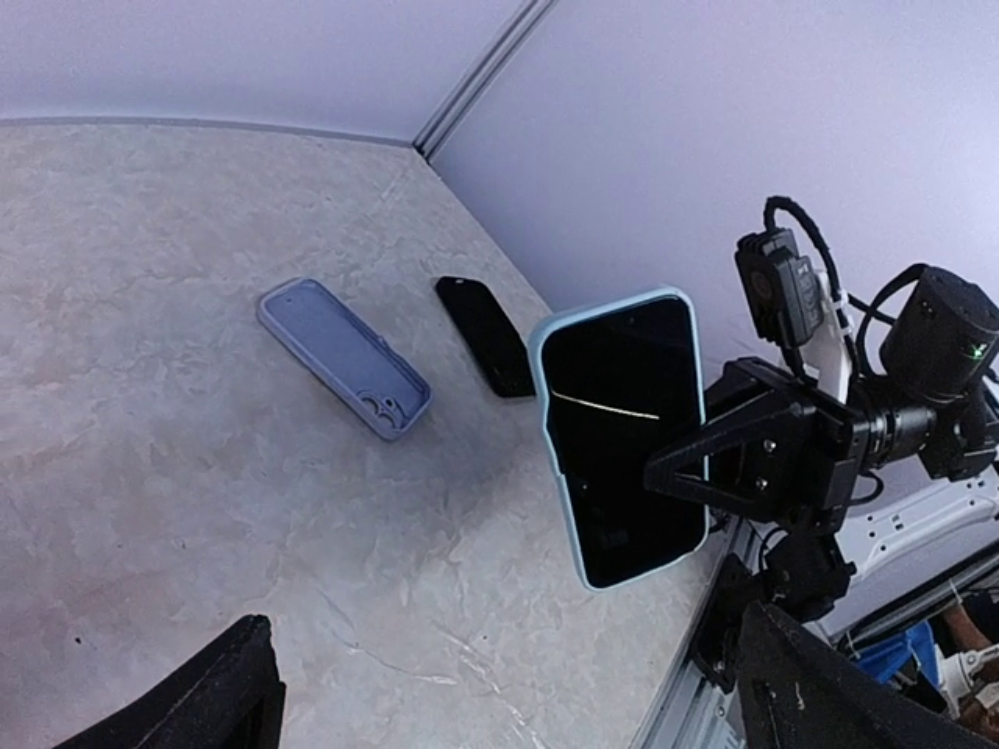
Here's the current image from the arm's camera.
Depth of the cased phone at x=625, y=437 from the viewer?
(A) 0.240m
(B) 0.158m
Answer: A
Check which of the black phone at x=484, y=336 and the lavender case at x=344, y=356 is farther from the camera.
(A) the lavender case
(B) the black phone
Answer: B
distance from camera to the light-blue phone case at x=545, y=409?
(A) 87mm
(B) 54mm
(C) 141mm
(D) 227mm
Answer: D
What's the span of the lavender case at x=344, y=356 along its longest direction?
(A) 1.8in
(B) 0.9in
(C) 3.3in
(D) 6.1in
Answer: D
